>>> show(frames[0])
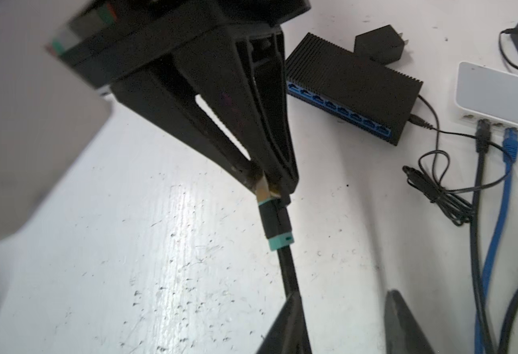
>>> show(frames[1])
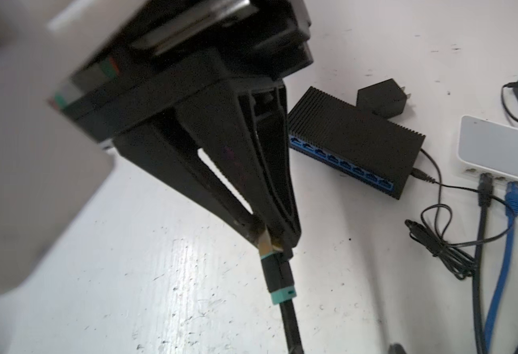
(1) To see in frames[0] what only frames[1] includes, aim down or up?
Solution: Up.
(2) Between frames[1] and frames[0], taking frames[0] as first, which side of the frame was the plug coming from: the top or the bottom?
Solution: The top.
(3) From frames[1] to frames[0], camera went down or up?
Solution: Down.
